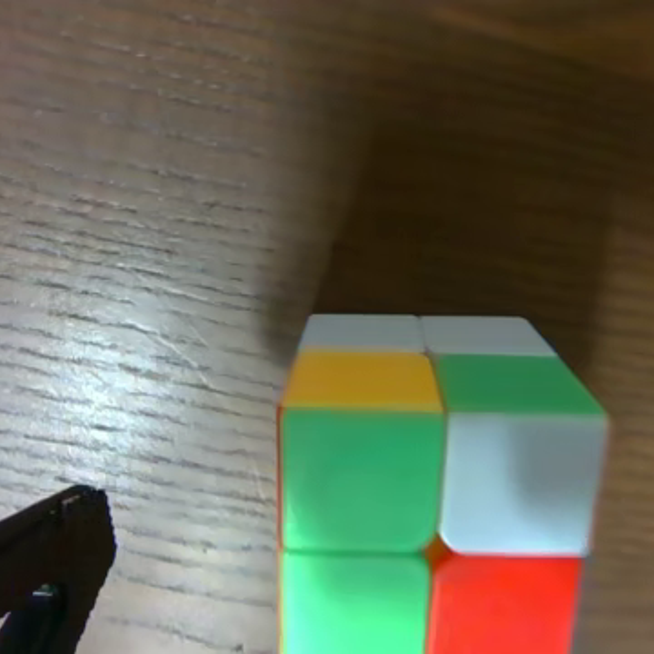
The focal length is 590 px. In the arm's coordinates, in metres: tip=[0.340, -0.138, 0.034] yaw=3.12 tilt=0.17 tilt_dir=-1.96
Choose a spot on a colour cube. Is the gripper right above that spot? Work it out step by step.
Colour cube: pixel (444, 420)
Going straight down, the gripper lands at: (382, 541)
Offset right in the image ~ 0.010 m
Offset up in the image ~ 0.022 m
Image right, in the arm's axes = (cos(yaw), sin(yaw)) = (cos(3.12), sin(3.12)) = (-1.000, 0.022)
Image up, in the arm's axes = (-sin(yaw), cos(yaw)) = (-0.022, -1.000)
Move = offset right * image right + offset up * image up = 0.010 * (-1.000, 0.022) + 0.022 * (-0.022, -1.000) = (-0.010, -0.022) m
New position = tip + move = (0.340, -0.138) + (-0.010, -0.022) = (0.330, -0.160) m
Length of the move = sqrt((-0.010)**2 + (-0.022)**2) = 0.024 m
Lined up (within 0.02 m)? 0.024 >= 0.02, so no
